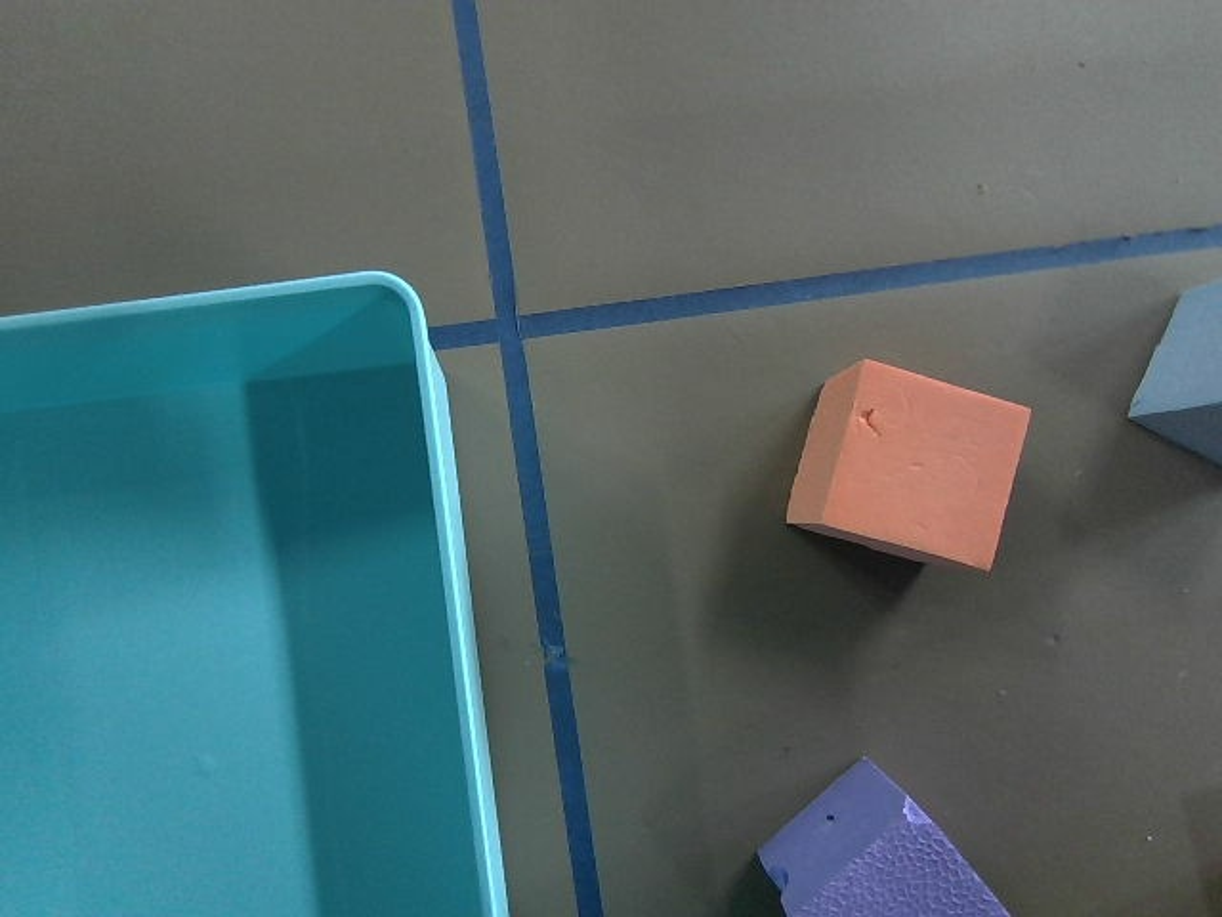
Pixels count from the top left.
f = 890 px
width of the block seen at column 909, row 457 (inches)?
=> around 3.0 inches
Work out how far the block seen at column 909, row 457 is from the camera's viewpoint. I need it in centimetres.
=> around 31.3 centimetres
